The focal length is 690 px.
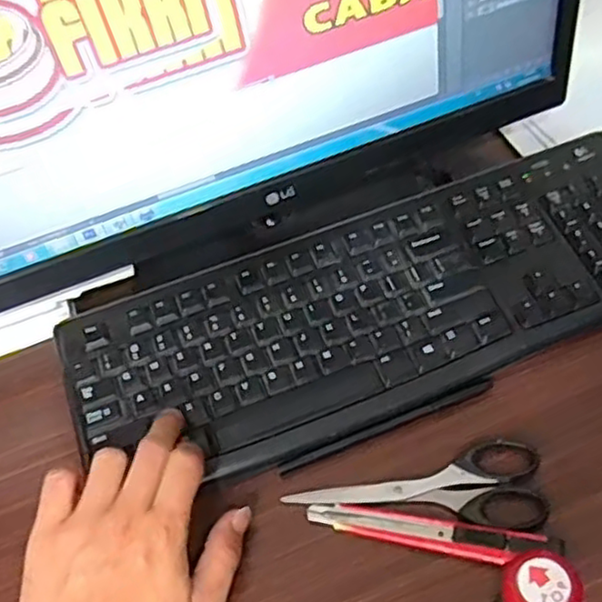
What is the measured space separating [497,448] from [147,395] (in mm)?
226

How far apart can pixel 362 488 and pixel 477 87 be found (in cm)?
27.3

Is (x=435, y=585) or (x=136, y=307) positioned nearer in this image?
(x=435, y=585)

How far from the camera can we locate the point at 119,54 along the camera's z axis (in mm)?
375

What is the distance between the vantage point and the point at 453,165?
1.948 feet

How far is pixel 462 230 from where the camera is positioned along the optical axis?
1.644 feet

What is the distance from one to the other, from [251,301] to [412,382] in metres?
0.13

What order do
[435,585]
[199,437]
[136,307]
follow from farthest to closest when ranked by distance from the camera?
[136,307]
[199,437]
[435,585]

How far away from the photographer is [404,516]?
39.5 centimetres

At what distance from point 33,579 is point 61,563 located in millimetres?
18

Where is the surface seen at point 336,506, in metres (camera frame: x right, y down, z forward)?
(0.021, 0.125, 0.409)

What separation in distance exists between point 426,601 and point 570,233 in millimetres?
276

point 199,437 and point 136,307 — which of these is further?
point 136,307

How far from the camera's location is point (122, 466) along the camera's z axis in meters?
0.38

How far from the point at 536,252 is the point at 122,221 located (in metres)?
0.28

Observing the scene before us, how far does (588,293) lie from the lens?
463 millimetres

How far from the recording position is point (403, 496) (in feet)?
1.34

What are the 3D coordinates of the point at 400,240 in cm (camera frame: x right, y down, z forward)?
(7.3, -4.2, 50.3)

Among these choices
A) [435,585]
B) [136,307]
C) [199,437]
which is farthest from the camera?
[136,307]

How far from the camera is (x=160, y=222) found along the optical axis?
453 mm

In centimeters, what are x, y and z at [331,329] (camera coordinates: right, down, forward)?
(2.1, 2.1, 46.6)

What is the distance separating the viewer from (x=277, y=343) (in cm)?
46.4

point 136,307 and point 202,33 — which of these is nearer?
point 202,33
